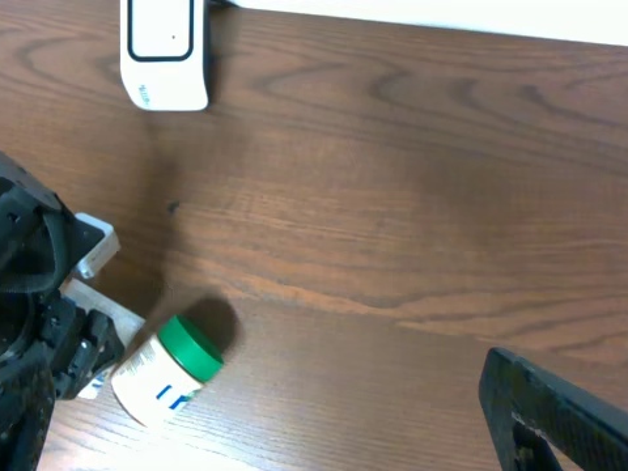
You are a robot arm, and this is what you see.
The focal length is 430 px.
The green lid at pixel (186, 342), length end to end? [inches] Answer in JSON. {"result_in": 2.5}
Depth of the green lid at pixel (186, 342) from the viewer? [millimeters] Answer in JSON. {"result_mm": 377}
